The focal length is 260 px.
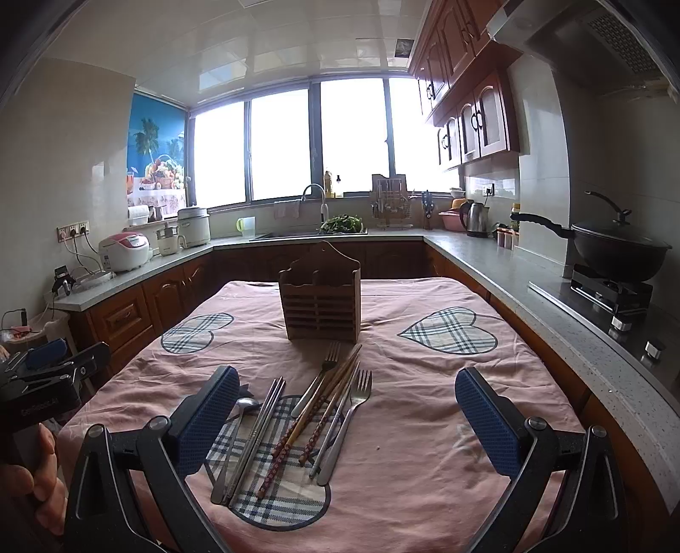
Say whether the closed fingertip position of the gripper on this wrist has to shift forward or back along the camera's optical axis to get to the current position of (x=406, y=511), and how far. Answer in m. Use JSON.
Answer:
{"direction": "forward", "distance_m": 0.046}

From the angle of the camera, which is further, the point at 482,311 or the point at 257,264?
the point at 257,264

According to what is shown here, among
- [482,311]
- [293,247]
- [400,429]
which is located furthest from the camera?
[293,247]

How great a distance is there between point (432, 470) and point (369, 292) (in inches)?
22.42

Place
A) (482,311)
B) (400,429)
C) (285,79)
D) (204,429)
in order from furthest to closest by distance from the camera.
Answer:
(285,79) > (482,311) > (400,429) > (204,429)

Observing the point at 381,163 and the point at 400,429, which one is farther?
the point at 381,163

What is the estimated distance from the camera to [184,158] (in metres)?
2.050

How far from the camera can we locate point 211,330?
546 mm

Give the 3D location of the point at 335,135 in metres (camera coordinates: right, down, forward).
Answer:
(-0.094, -1.403, 2.060)

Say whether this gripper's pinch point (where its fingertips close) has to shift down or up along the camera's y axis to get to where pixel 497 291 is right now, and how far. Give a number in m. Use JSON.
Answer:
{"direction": "up", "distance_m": 0.038}

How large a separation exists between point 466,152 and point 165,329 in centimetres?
201.6

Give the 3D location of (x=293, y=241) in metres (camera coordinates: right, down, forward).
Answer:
(-0.330, -0.316, 1.602)

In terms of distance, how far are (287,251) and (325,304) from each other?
1.229m

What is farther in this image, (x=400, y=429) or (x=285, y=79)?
(x=285, y=79)

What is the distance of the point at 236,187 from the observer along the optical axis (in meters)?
2.247

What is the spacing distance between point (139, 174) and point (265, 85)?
55.74 inches

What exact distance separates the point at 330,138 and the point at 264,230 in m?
1.030

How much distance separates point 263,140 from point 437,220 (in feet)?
5.720

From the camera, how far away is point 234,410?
0.320m

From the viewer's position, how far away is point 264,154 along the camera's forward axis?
2145mm

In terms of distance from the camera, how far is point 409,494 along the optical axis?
19.5cm

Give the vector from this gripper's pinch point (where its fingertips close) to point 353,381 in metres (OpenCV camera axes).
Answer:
(0.011, 0.099, 0.252)

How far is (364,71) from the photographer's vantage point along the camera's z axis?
5.777 ft

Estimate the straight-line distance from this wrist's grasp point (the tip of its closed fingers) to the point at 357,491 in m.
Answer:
0.180

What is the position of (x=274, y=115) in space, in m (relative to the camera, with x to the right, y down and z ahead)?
(-0.672, -1.669, 2.012)

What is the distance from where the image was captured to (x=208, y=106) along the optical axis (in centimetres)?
191.1

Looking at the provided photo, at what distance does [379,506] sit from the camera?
18.6 centimetres
